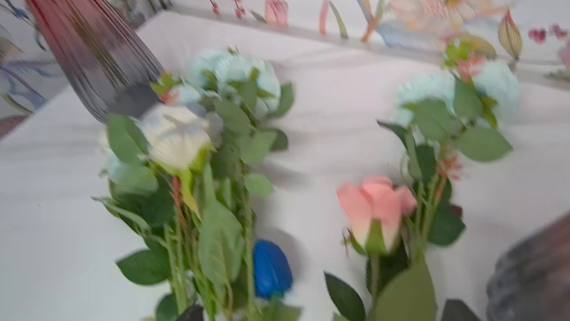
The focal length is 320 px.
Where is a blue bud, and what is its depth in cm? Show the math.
Pixel: (270, 260)
Edges: (254, 270), (290, 267)
Span in pixels = √((290 - 254)² + (270 - 267)²) = 36 px
Actual span ≈ 2.8 cm
Depth = focal length × actual span / span in pixels = 320 × 2.8 / 36 = 24.9 cm
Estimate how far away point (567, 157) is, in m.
0.315
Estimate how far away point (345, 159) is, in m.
0.349
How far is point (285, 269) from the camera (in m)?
0.262
